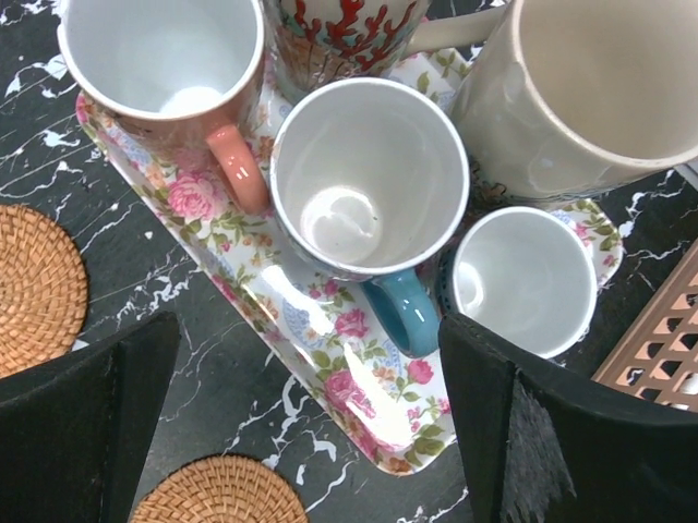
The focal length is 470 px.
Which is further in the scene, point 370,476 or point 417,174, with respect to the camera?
point 370,476

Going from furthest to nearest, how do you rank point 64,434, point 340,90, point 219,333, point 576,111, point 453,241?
point 219,333, point 576,111, point 453,241, point 340,90, point 64,434

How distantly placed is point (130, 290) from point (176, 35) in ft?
0.463

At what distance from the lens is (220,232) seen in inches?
11.05

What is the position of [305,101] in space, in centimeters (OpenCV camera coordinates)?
(-1.8, -6.4, 19.0)

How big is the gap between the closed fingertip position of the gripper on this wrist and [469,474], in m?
0.063

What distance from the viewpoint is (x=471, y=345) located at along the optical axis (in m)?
0.118

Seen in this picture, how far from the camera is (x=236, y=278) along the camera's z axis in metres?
0.278

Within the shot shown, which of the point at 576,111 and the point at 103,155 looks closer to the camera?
the point at 576,111

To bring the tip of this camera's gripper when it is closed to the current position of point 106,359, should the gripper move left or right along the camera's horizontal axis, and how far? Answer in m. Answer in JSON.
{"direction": "left", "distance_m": 0.039}

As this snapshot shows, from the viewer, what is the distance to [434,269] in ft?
0.776

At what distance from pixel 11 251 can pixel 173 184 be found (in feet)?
0.321

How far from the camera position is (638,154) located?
206 mm

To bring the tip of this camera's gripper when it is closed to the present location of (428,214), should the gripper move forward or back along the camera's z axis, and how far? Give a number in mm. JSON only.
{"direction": "forward", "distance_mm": 68}

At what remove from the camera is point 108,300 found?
0.267 metres

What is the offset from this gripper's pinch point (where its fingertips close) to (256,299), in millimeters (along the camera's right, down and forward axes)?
(-41, 3, 129)

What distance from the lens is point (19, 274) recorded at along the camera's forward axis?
0.257 meters

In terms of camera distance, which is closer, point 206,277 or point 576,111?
point 576,111

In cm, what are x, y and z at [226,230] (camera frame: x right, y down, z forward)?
(-7.4, -1.9, 28.1)

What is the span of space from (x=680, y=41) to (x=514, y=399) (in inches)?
7.11

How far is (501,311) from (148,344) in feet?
0.659

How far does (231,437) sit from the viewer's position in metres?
0.266

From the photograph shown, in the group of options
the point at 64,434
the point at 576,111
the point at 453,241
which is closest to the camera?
the point at 64,434

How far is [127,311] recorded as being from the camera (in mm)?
268

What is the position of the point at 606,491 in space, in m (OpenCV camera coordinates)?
(0.034, 0.031, 0.063)

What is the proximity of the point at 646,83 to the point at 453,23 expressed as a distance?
0.334ft

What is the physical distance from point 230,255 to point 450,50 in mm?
194
